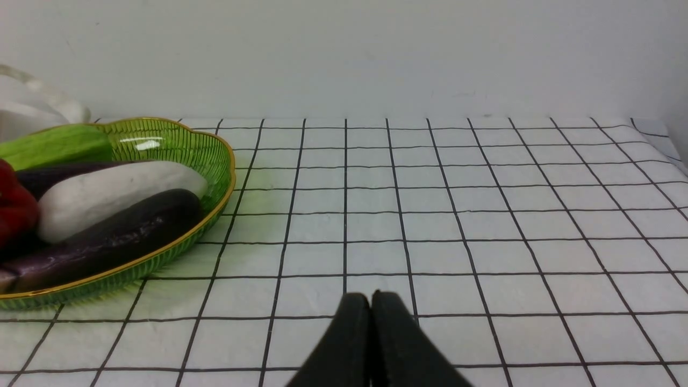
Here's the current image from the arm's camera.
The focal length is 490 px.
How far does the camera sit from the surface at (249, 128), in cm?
54.7 centimetres

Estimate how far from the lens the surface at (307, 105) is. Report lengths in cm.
54.9 centimetres

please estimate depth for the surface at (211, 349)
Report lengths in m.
0.291 metres

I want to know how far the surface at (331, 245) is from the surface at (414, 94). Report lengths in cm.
24.3 centimetres

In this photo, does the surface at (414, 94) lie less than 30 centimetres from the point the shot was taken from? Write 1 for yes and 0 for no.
0

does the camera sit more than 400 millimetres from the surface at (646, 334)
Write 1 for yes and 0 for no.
0

